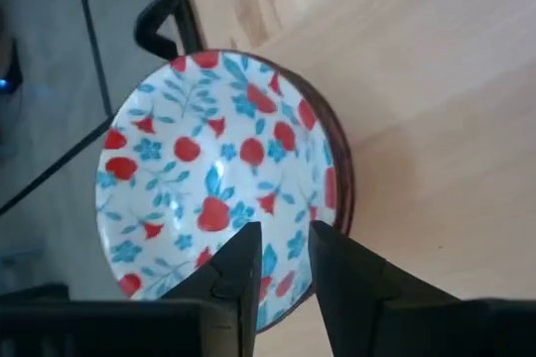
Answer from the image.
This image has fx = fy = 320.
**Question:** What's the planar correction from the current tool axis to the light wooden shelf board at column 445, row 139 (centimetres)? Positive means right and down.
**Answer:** 8.1, -2.2

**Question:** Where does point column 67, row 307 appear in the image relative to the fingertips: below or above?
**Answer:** below

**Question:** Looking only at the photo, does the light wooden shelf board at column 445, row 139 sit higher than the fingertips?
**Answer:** yes

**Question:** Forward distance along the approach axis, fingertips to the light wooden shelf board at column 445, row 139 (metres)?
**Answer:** 0.057

